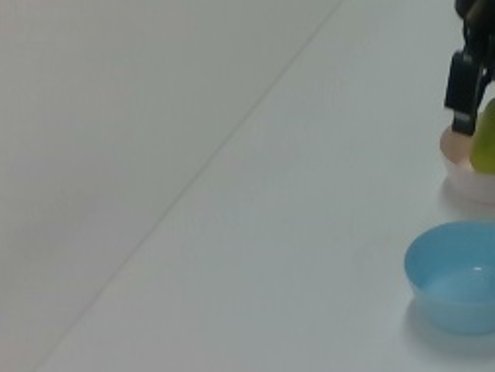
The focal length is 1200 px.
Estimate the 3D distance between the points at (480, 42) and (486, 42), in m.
0.005
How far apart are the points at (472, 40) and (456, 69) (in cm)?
3.3
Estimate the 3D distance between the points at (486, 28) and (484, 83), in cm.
5.8
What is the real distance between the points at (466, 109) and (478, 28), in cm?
7.3
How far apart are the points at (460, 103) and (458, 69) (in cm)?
3.8
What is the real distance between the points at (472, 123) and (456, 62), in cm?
8.2
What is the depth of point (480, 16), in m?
1.056
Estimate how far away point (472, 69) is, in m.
1.058
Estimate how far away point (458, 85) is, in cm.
107.3
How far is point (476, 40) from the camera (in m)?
1.075
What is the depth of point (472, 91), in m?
1.070
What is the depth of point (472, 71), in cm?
105.9
